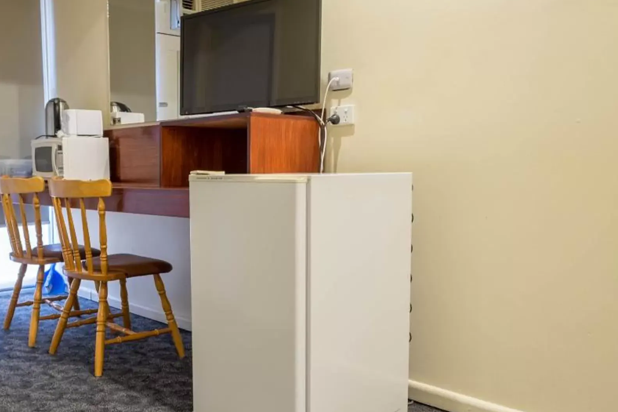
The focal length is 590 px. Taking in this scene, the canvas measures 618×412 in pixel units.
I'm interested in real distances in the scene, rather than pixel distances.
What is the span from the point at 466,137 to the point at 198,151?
111cm

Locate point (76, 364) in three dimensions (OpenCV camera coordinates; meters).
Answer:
(-0.98, 0.66, 2.35)

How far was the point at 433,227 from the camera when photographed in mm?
2040

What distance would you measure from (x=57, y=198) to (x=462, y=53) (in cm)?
162

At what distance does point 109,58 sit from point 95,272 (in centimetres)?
150

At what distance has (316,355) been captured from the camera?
1.60 metres

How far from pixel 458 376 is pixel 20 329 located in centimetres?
216

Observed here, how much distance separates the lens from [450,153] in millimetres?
1981

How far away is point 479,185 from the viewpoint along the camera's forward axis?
6.32ft

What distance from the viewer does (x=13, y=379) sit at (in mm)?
2143

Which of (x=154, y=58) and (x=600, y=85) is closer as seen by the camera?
(x=600, y=85)

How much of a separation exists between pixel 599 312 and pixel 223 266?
41.5 inches

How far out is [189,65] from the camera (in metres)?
2.56

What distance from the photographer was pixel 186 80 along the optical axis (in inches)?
101

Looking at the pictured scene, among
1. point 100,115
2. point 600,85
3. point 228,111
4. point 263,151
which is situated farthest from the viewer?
point 100,115

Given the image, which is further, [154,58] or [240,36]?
[154,58]

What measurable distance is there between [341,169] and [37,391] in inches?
55.2

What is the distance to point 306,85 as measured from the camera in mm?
2198

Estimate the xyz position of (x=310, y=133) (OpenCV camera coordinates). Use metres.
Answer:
(0.00, -0.27, 2.26)

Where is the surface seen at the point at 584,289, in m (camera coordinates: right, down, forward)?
(0.76, 0.24, 1.75)

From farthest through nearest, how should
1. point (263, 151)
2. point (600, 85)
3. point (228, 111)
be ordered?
point (228, 111)
point (263, 151)
point (600, 85)

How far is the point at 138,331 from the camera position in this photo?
114 inches
